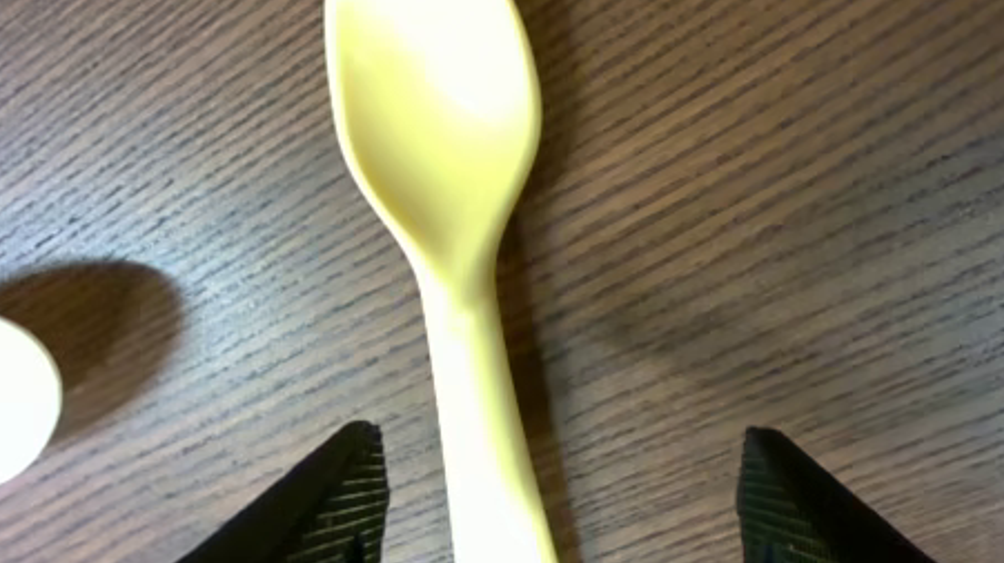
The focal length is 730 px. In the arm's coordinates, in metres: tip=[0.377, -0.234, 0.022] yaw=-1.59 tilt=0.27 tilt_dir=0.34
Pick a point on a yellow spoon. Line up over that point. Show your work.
Yellow spoon: at (426, 43)
Spot straight below the gripper: (580, 358)
Error right in the picture ≈ -0.025 m
Error up in the picture ≈ 0.055 m
Picture right, in the arm's axes = (cos(yaw), sin(yaw)) = (cos(-1.59), sin(-1.59)) = (-0.019, -1.000)
Picture up, in the arm's axes = (-sin(yaw), cos(yaw)) = (1.000, -0.019)
Move = error right · picture right + error up · picture up = -0.025 · (-0.019, -1.000) + 0.055 · (1.000, -0.019) = (0.055, 0.024) m
Goal = tip + move = (0.377, -0.234) + (0.055, 0.024) = (0.432, -0.210) m
Length of the move = √(0.055² + 0.024²) = 0.060 m
Lined up before the move (within 0.02 m)? 0.060 ≥ 0.02, so no
